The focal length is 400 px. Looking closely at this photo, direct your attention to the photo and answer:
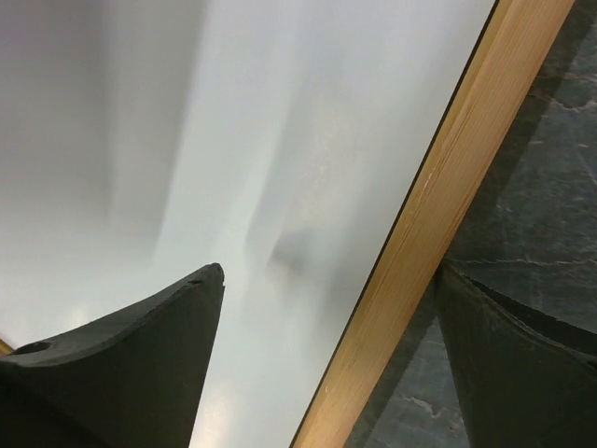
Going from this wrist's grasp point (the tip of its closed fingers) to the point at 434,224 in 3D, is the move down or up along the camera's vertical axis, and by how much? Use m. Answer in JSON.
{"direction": "up", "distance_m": 0.018}

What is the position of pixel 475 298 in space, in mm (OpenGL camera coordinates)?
(47, -20, -104)

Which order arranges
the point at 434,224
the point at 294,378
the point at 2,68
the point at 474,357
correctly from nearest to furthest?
the point at 474,357 < the point at 434,224 < the point at 294,378 < the point at 2,68

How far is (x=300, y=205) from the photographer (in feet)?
0.535

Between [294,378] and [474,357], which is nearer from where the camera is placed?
[474,357]

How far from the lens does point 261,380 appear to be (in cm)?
18.9

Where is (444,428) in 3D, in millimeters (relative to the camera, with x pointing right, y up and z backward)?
(60, -84, -159)

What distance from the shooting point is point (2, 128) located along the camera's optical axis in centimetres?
23.2

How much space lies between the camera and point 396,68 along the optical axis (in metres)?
0.139

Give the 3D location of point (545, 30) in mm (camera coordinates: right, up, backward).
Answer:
(68, 53, -105)

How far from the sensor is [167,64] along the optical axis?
17.9 cm

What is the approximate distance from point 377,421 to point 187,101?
16.1 centimetres

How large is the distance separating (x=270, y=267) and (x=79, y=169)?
0.375 feet

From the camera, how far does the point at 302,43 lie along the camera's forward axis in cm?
15.1

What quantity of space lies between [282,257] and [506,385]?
10.4cm

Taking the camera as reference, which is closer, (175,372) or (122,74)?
(175,372)

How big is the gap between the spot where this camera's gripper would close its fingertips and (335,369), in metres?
0.038

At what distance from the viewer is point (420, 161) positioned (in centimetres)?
14.2

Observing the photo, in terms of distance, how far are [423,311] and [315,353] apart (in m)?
0.051

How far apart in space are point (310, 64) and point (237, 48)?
33 mm

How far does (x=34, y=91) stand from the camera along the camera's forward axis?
0.216 metres

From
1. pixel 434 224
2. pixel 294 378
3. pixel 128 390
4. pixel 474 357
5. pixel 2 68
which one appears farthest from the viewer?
pixel 2 68

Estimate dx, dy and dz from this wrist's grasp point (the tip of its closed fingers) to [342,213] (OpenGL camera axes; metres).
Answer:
(0.007, 0.022, -0.008)

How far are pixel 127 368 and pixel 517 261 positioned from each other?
125 millimetres

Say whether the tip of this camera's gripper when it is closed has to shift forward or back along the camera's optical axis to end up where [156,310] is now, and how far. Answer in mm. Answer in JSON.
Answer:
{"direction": "back", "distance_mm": 49}

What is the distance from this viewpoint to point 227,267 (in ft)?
0.607

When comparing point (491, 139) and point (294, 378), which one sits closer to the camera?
point (491, 139)
